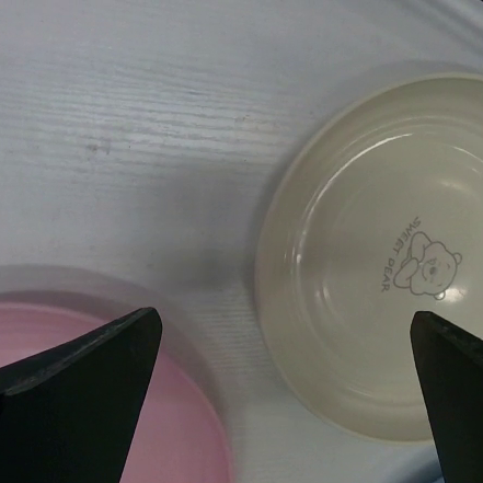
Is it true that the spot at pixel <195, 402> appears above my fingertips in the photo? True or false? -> false
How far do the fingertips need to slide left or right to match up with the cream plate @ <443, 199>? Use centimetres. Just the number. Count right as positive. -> 8.3
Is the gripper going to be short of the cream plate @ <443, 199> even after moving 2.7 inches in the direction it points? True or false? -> true
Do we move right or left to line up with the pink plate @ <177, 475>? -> left
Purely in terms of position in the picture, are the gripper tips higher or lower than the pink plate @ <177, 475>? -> higher
